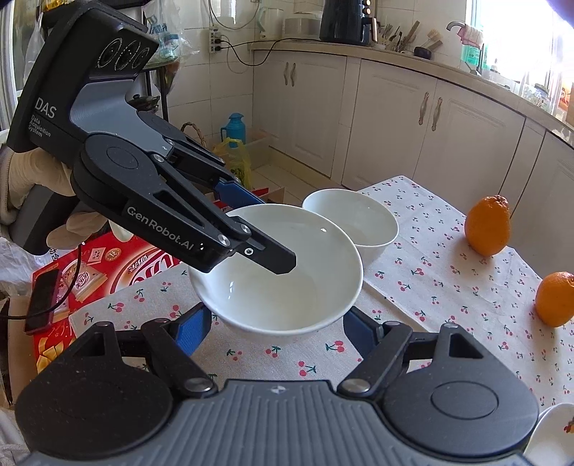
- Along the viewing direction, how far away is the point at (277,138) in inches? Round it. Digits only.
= 65
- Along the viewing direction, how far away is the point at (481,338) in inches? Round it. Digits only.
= 9
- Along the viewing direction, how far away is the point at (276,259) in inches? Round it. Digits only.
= 6
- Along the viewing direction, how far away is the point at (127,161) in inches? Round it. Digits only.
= 4
